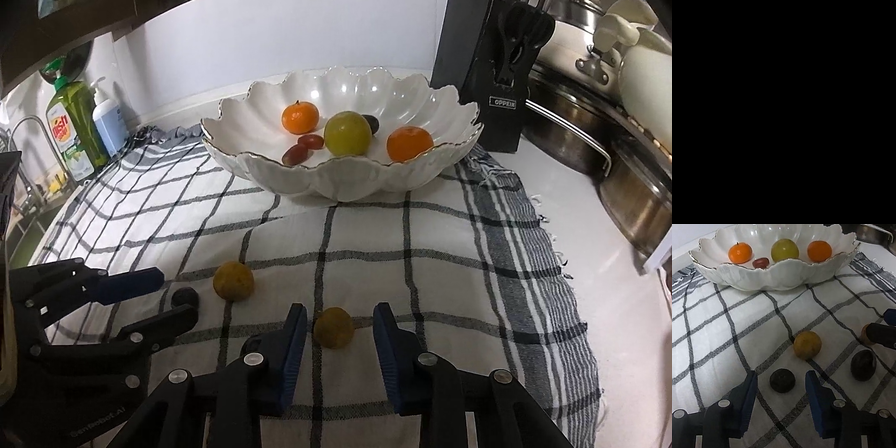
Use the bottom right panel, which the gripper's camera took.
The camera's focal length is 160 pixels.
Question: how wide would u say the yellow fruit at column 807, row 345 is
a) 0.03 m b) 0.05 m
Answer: a)

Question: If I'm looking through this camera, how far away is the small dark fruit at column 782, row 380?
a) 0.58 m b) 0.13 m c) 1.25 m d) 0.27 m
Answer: b)

